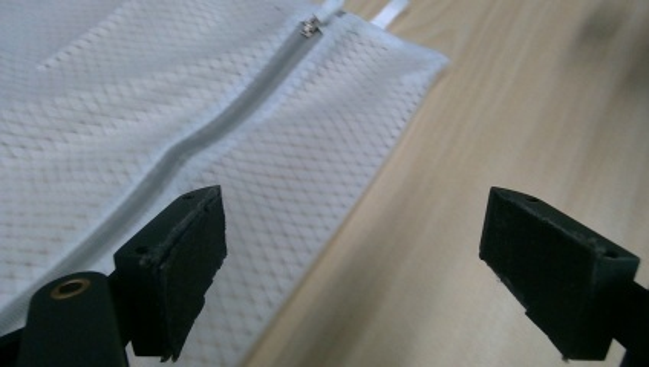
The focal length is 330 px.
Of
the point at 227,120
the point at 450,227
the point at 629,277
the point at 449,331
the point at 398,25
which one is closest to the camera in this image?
the point at 629,277

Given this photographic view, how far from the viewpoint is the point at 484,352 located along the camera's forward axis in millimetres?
136

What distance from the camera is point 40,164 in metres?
0.169

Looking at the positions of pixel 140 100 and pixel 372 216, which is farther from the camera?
pixel 140 100

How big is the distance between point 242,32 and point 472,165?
0.164 m

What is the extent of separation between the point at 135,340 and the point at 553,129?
0.713 ft

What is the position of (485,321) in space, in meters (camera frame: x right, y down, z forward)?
(0.069, 0.059, 0.142)

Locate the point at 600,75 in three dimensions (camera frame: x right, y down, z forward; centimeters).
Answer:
(17.4, -6.8, 20.7)

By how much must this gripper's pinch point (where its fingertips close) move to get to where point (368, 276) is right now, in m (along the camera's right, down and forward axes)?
(0.010, 0.034, 0.036)

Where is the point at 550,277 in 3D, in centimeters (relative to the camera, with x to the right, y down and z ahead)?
(5.0, 2.1, 7.4)

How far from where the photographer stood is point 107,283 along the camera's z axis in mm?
61

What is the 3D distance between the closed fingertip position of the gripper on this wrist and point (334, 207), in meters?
0.050

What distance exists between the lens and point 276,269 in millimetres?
149

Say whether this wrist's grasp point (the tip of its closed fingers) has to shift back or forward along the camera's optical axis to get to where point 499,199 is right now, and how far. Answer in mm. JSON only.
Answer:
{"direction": "back", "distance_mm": 25}

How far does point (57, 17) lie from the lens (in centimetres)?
21.8

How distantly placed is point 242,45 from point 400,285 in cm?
17.0

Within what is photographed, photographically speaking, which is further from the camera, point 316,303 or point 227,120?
point 227,120

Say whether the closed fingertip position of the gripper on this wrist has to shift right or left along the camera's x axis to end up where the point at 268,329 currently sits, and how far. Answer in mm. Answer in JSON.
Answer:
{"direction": "left", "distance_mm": 33}

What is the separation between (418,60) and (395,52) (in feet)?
0.049

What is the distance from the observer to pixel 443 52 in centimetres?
21.2

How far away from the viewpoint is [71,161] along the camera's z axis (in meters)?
0.171

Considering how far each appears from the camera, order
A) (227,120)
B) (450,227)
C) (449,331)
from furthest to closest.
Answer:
1. (227,120)
2. (450,227)
3. (449,331)

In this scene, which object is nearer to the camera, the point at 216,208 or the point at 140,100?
the point at 216,208

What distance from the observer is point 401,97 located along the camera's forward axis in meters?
0.189

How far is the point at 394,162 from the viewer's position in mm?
175

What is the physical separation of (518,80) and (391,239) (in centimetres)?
13.4

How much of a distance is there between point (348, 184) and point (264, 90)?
75 millimetres
